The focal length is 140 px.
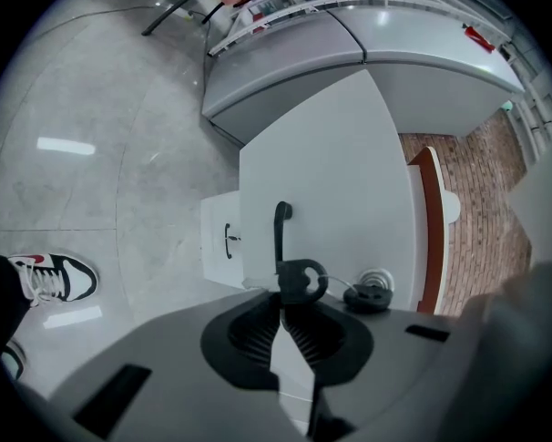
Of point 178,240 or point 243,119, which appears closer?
point 178,240

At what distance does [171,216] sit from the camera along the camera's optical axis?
0.414 m

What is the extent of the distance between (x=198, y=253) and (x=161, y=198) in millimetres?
246

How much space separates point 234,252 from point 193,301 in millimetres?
284

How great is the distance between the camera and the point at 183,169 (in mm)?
452

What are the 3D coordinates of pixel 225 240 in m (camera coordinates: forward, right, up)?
(0.419, -0.160, -0.060)

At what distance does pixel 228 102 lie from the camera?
413mm

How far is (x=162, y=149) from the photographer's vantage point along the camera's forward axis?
371 millimetres

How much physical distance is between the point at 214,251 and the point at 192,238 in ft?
0.347

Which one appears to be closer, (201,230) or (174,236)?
(174,236)

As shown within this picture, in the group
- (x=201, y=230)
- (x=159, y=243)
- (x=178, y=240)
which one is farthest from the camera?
(x=201, y=230)

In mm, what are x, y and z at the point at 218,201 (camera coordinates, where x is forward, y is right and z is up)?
(471, -208, 69)

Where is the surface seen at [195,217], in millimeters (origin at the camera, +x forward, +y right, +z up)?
(498, -317, 15)

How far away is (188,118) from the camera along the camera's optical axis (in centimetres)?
44.1

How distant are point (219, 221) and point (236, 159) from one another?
42.4cm

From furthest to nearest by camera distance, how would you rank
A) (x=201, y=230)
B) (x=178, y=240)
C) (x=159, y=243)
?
1. (x=201, y=230)
2. (x=178, y=240)
3. (x=159, y=243)

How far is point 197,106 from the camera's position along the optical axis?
46.7 centimetres

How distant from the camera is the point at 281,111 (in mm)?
488

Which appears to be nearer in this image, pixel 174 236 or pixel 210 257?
pixel 174 236

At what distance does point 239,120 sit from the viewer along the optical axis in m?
0.536

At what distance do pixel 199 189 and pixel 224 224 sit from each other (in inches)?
8.32

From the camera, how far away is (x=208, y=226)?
492 millimetres

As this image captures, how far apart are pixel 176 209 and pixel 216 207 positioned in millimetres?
147
